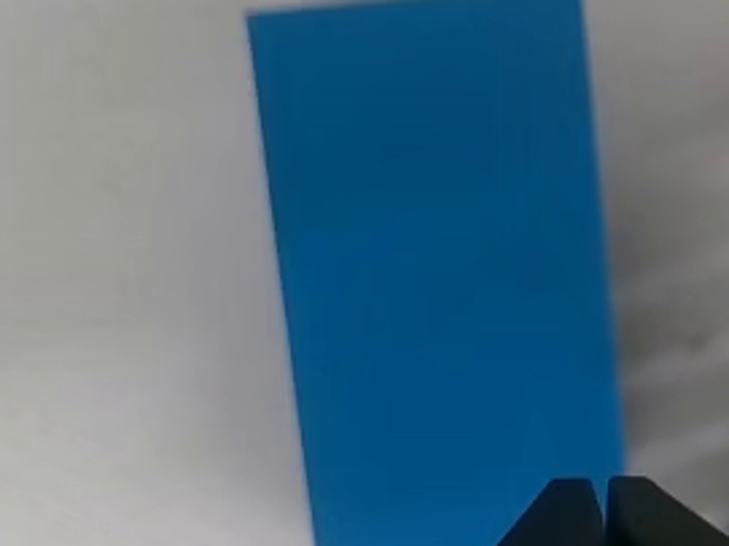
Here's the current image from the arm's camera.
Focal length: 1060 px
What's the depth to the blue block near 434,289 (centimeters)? ~12.7 cm
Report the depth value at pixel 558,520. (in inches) ~3.5 in
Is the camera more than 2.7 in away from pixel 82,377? yes
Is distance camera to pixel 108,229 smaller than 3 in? no
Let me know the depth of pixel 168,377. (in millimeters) ~167 mm
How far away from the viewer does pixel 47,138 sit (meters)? ~0.168 m
